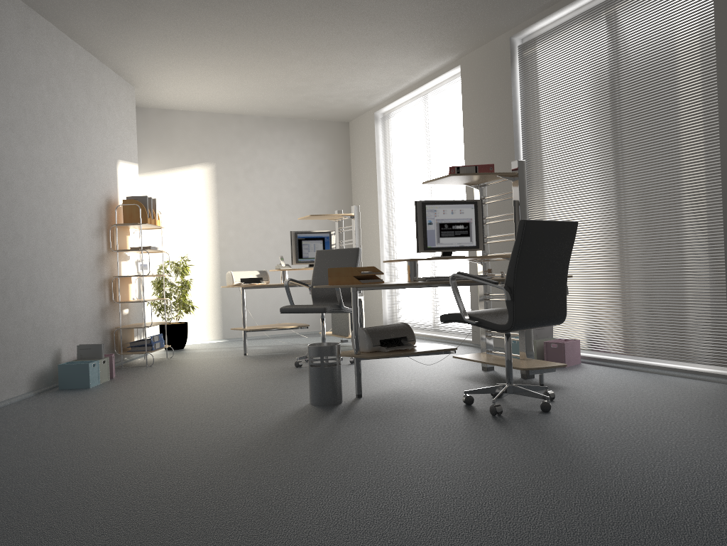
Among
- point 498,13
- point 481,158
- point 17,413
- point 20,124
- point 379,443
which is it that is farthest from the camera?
point 481,158

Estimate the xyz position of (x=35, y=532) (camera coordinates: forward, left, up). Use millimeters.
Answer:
(2063, 1073, -848)

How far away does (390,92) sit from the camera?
7678mm

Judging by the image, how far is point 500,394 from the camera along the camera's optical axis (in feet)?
11.6

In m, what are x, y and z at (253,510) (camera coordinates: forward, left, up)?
(2.17, 0.38, -0.82)

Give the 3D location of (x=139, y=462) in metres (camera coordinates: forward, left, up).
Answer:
(2.81, 1.00, -0.85)

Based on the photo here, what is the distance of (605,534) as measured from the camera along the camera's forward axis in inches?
73.3

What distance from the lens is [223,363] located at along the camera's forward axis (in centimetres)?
603

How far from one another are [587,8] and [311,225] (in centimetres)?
473

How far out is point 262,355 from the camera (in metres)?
6.56

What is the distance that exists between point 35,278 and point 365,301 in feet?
15.6

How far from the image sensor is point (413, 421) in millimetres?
3373

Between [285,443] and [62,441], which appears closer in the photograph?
[285,443]

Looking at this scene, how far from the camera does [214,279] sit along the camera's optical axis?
8.19m

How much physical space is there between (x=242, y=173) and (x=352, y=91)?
1.90 meters

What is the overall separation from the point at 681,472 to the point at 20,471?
2.72 metres

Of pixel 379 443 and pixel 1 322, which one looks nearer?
pixel 379 443

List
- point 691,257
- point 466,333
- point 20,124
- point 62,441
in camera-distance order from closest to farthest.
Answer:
point 62,441 → point 691,257 → point 20,124 → point 466,333

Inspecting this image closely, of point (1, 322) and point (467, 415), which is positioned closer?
point (467, 415)

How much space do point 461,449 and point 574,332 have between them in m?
2.88

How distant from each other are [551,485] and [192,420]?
2.13 metres

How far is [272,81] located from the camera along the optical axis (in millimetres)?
7039

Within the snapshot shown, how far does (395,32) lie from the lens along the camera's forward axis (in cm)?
576
